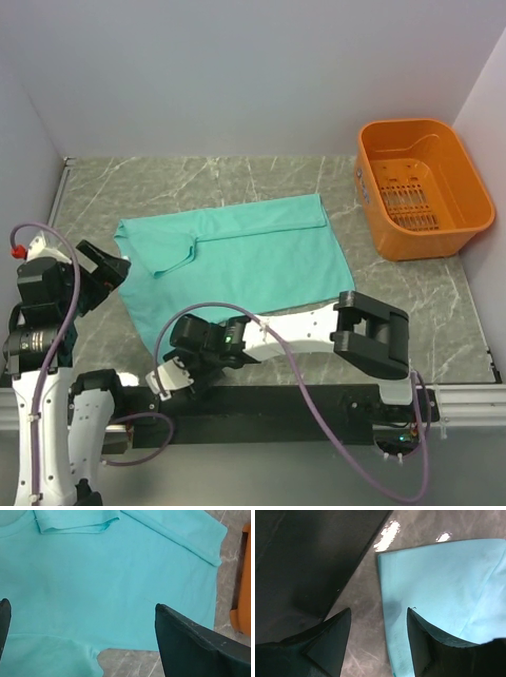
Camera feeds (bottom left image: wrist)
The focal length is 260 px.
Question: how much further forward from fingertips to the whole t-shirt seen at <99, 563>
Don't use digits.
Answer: eight inches

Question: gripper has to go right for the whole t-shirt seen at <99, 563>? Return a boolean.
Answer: true

